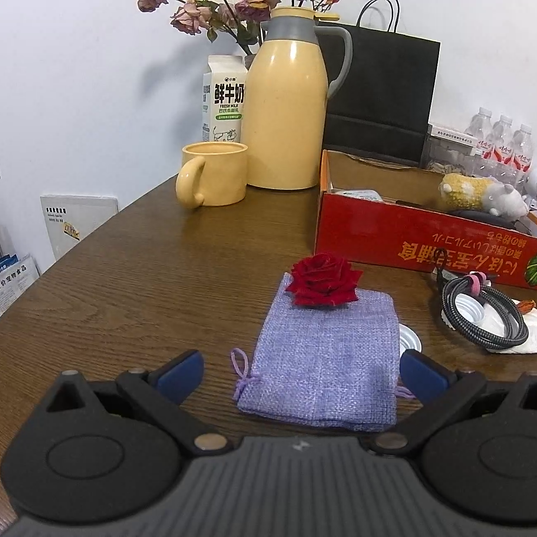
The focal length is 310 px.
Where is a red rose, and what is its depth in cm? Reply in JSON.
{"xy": [323, 281], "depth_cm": 23.0}
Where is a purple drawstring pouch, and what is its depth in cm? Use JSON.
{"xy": [325, 364], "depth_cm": 18.7}
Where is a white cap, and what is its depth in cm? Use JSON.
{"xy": [409, 337], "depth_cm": 21.4}
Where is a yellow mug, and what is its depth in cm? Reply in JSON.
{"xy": [213, 174], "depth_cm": 38.5}
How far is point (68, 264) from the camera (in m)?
0.266
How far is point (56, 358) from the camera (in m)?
0.169
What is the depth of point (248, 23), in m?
0.460
